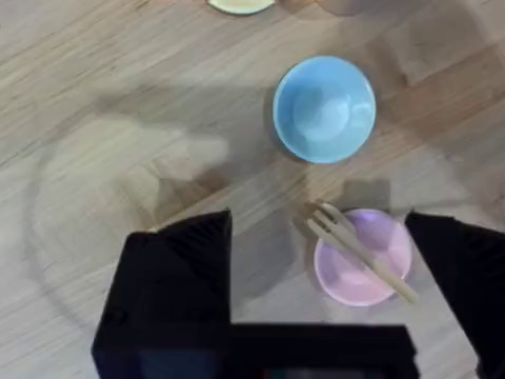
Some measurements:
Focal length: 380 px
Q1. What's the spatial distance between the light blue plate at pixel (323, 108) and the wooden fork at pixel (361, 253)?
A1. 117 mm

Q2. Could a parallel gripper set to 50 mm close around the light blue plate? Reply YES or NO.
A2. NO

